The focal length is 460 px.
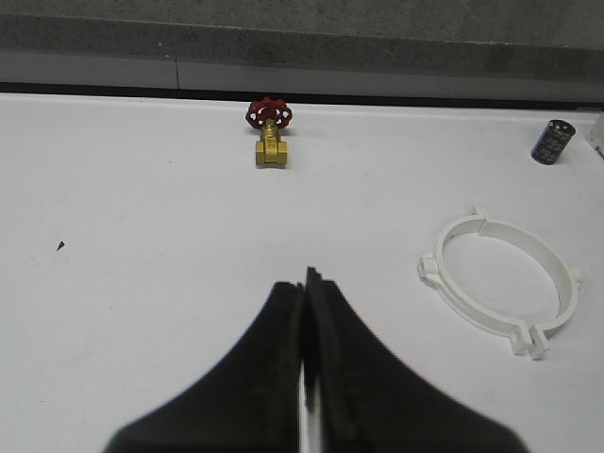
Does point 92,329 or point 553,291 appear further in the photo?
point 553,291

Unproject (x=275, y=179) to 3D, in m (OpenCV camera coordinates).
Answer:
(-0.029, -0.027, 0.490)

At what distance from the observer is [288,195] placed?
47.6cm

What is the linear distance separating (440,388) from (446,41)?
1.247ft

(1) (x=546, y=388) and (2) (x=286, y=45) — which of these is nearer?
(1) (x=546, y=388)

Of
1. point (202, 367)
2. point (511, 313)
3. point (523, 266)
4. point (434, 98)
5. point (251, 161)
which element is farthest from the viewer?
point (434, 98)

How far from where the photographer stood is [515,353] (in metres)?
0.37

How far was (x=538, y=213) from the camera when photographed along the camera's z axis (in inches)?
19.13

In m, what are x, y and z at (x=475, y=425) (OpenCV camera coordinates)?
(0.023, 0.029, 0.062)

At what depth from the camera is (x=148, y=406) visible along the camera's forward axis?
0.32m

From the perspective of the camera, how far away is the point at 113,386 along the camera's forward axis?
0.33 meters

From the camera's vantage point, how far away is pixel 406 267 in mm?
426

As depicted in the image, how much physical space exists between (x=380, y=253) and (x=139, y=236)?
0.22 m

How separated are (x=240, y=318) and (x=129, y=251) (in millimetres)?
119

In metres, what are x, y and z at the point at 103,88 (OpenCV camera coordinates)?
(-0.241, -0.142, 0.562)

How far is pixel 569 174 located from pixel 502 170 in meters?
0.08

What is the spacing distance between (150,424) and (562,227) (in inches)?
19.71

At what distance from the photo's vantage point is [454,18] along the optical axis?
0.57 m

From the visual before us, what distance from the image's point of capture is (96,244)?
410 mm

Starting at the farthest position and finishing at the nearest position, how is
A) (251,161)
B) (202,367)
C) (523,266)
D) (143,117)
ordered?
(143,117) > (251,161) > (523,266) > (202,367)

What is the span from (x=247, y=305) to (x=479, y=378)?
190mm

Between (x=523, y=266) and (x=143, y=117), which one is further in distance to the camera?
(x=143, y=117)

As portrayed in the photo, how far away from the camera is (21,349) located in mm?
340
